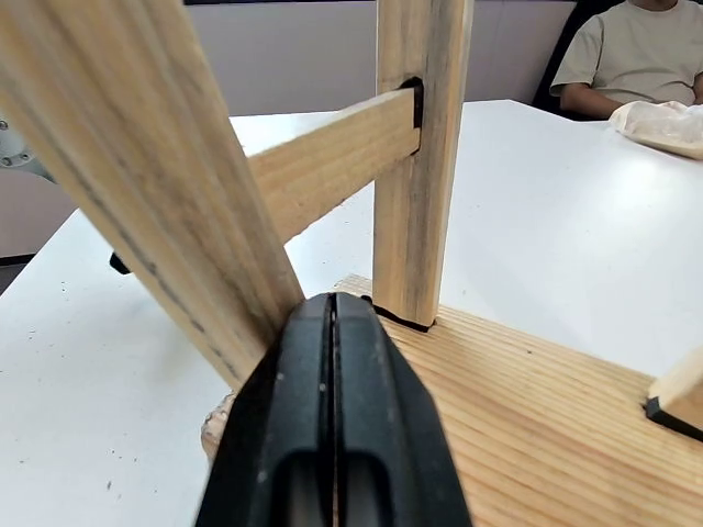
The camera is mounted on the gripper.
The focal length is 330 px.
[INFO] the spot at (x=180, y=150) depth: 67 mm
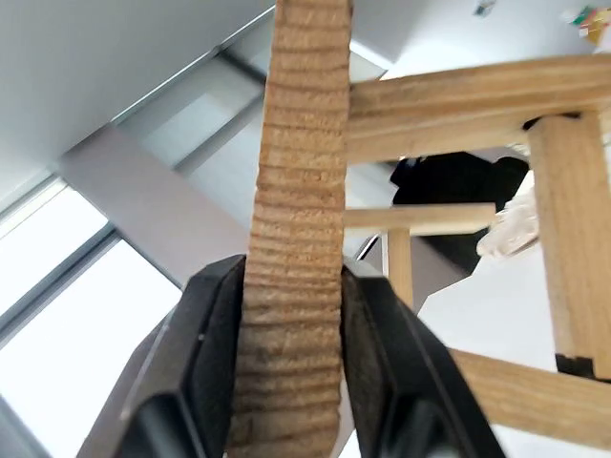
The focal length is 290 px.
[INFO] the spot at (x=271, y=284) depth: 81 mm
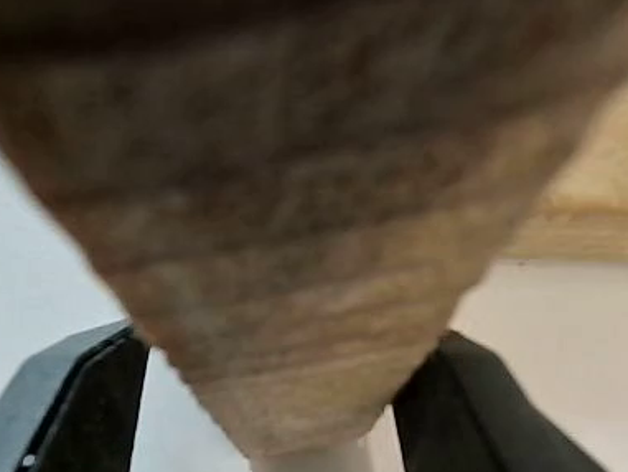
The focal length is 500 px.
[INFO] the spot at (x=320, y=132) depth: 36 mm
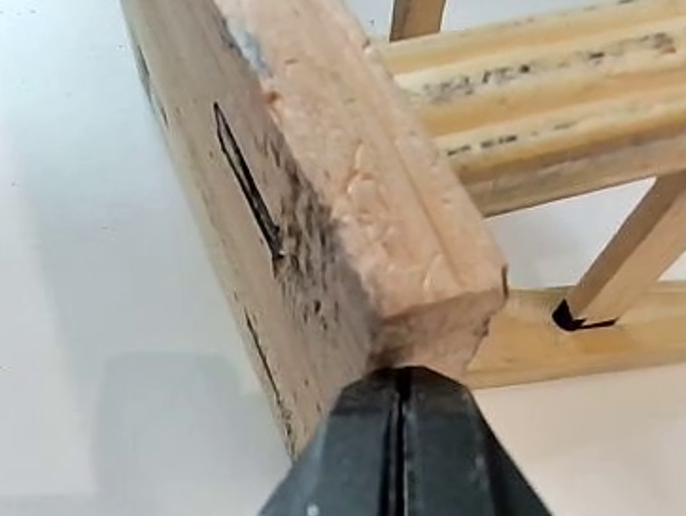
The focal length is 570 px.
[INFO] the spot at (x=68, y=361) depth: 205 mm
